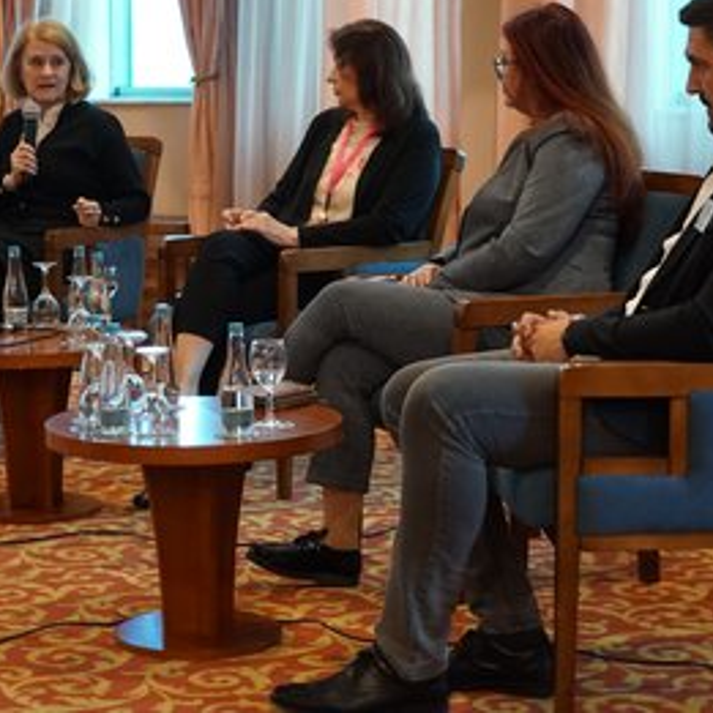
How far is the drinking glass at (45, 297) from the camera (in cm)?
585.1
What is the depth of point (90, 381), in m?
4.31
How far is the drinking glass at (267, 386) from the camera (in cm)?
429.0
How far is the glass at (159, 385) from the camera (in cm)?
422.0
